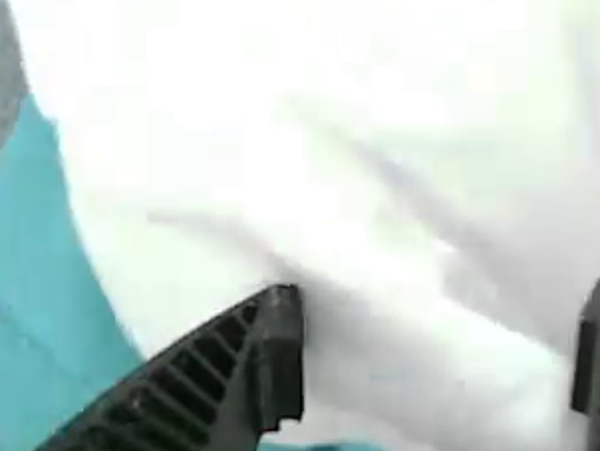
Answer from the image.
foreground pick, the surface at 2,64 vs the surface at 255,18: The surface at 255,18
range to the surface at 559,30: 0.143 meters
Euclidean distance the surface at 185,251 to the surface at 138,388: 0.044 meters
